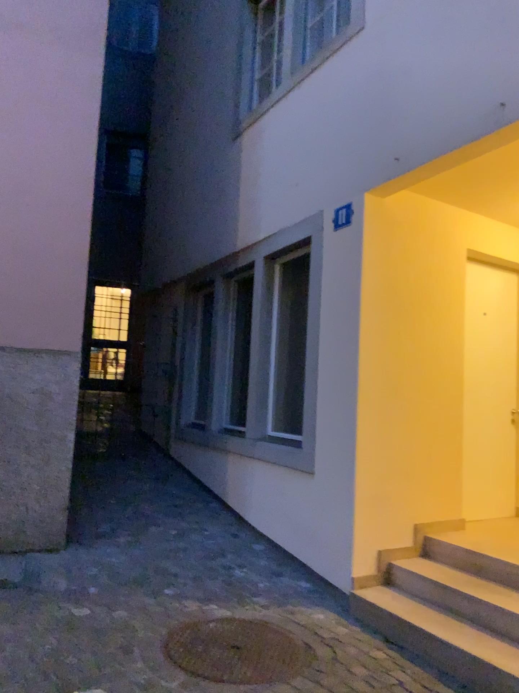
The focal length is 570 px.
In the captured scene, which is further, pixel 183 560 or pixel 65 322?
pixel 65 322

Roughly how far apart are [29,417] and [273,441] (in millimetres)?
1834

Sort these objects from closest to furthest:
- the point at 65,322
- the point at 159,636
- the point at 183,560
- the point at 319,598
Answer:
the point at 159,636 < the point at 319,598 < the point at 183,560 < the point at 65,322

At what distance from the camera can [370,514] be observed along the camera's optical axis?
11.8ft

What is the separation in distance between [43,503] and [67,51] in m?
3.43

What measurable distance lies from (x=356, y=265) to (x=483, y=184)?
970 millimetres

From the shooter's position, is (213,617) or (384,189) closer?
(213,617)

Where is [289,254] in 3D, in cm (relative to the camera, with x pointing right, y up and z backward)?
(25, 68, -460)

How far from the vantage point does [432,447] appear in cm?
398

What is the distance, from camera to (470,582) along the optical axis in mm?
3211

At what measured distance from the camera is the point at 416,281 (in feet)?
13.0

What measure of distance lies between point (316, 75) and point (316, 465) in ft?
9.53

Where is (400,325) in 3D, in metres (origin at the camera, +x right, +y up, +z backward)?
(0.95, 0.10, -3.85)

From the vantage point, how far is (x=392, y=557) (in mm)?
3588

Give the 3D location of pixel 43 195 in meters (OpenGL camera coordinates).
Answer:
(-1.62, 1.08, -4.30)

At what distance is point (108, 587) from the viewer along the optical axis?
11.1 ft

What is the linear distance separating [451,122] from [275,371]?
2368 mm

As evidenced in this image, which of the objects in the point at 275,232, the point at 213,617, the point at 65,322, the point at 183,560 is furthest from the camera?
the point at 275,232

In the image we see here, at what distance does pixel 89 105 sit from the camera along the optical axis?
4.43 metres

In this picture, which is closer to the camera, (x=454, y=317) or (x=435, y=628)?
(x=435, y=628)

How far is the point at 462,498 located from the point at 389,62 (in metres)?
3.13

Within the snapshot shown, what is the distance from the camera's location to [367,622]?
311 cm

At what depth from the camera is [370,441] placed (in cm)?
363
